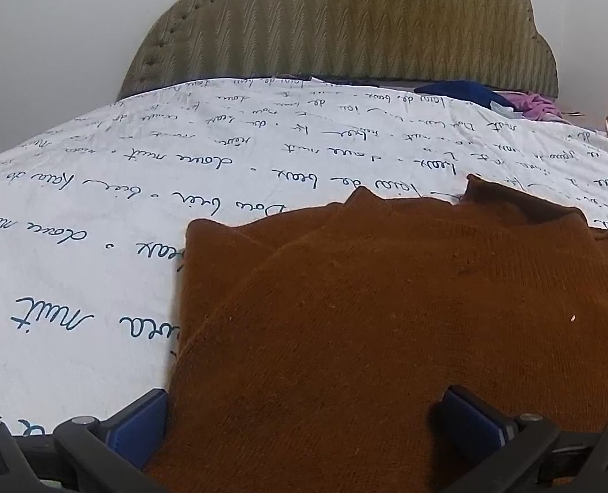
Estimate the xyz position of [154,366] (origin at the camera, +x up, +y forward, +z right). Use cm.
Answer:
(-4.6, 15.8, -5.9)

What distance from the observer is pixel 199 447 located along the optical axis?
0.117 meters

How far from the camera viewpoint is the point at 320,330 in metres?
0.159

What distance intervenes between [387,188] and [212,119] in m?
0.221

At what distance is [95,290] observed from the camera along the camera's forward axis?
19.5cm

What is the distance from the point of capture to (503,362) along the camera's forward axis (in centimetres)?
15.3

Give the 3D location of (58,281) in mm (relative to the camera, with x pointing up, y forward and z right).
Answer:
(-15, 196, -126)

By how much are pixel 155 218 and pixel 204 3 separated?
0.981 meters

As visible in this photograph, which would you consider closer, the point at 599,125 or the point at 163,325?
the point at 163,325

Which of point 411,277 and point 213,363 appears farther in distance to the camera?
point 411,277

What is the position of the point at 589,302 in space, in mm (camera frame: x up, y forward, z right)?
(-27, 197, 157)

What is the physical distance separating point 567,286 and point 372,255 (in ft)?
0.386

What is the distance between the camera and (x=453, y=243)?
0.242 metres

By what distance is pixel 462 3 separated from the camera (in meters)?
1.394

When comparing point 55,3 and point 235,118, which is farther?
point 55,3

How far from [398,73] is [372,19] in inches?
8.89

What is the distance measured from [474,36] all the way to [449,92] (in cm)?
63.3

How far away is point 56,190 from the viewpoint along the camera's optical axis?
274 millimetres

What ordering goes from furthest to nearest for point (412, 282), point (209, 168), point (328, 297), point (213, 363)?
point (209, 168) → point (412, 282) → point (328, 297) → point (213, 363)

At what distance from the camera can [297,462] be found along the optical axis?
115mm

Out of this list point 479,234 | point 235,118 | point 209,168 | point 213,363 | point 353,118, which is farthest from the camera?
point 353,118

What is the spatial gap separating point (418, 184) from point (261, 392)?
0.867 ft

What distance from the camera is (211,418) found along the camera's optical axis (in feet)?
0.412
